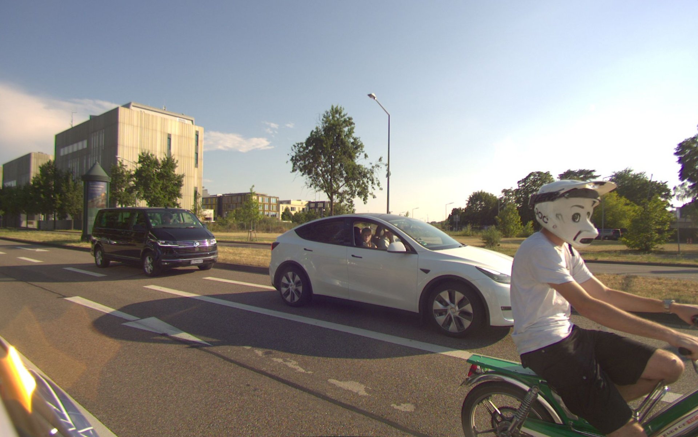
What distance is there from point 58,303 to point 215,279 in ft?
11.1

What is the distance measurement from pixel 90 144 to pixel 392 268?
93.9 m

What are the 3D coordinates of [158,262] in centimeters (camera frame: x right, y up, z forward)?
(-494, -116, 970)

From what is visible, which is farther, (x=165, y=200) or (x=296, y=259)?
(x=165, y=200)

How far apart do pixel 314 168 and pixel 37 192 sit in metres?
65.2

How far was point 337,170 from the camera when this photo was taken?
29.8 m

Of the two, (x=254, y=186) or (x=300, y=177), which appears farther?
(x=254, y=186)

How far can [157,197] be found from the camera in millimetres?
45012

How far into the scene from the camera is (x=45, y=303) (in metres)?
6.84

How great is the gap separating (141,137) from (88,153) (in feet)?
51.2

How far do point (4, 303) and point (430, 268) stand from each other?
782cm

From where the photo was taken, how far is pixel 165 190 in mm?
47201

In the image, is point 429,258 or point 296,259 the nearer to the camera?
point 429,258

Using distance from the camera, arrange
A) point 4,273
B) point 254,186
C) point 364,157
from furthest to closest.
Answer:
point 254,186 > point 364,157 > point 4,273

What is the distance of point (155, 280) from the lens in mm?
9447

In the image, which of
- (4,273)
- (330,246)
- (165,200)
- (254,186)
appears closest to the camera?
(330,246)

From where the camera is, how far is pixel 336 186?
3343 cm

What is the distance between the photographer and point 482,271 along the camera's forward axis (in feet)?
14.5

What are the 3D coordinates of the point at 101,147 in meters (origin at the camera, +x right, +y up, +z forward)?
(-49.94, 14.00, 74.92)

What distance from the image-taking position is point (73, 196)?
62877 mm

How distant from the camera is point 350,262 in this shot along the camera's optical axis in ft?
18.3

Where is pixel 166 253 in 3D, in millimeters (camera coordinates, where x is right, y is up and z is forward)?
(-4755, -940, 9746)

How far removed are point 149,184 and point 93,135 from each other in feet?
154
